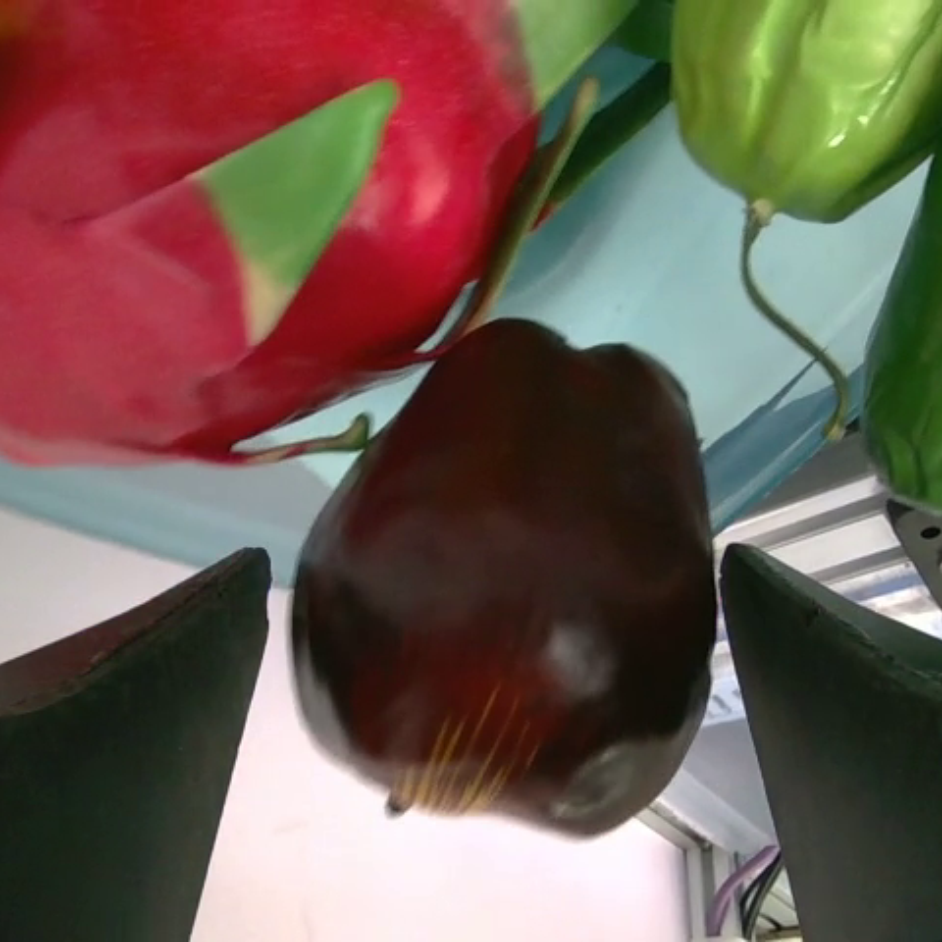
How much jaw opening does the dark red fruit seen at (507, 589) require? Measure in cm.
6.2cm

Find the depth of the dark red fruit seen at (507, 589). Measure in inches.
3.9in

